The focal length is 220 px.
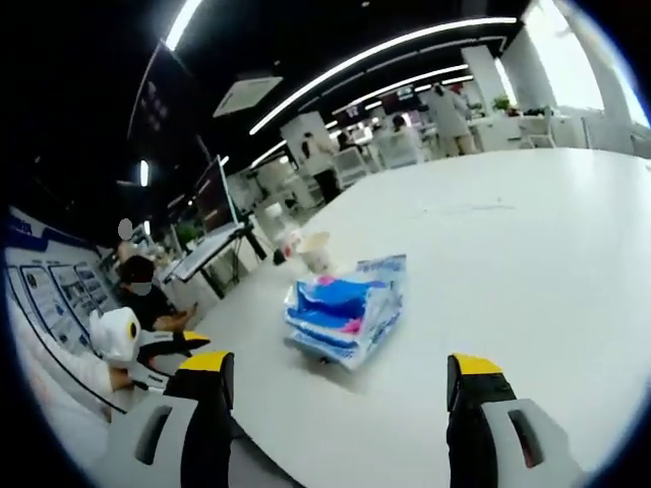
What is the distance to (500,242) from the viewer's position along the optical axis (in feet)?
0.966

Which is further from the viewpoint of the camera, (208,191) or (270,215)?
(208,191)

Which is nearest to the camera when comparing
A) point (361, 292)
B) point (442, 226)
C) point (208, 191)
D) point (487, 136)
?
point (361, 292)

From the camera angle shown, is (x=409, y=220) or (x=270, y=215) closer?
(x=270, y=215)

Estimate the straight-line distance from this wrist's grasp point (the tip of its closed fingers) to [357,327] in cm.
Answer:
13.2

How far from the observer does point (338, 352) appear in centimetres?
22.9

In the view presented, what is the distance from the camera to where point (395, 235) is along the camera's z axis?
479 millimetres

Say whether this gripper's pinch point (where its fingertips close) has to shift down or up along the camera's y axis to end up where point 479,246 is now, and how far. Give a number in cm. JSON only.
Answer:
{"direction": "up", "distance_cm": 6.8}

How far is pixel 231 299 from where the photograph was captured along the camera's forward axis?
22.47 inches

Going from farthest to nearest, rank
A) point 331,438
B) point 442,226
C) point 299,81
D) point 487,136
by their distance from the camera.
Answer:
point 299,81, point 487,136, point 442,226, point 331,438

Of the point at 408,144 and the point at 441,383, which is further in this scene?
the point at 408,144

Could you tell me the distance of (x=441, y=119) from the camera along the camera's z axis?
2085mm

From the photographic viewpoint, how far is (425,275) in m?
0.328

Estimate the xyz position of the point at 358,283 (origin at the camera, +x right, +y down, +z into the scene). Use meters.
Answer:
(0.035, 0.047, 0.337)

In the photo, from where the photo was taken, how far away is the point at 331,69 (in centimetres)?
294.8

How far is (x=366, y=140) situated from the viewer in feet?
10.751

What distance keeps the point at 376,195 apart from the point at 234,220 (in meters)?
0.523

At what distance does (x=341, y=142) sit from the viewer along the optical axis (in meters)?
3.053

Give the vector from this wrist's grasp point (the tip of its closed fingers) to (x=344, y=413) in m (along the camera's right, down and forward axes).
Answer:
(-0.003, 0.122, 0.063)

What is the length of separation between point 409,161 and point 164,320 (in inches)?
114.28

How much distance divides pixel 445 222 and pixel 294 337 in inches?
15.17

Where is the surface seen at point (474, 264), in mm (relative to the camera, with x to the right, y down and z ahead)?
(217, 18, 289)

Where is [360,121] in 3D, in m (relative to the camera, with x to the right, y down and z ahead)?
(0.406, -2.253, 3.154)

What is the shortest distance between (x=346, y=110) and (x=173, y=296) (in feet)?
11.961

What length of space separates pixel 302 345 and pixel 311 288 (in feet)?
0.332

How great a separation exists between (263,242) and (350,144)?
2.005 m

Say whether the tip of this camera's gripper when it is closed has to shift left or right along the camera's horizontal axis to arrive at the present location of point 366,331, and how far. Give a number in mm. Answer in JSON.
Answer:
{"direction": "right", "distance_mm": 24}
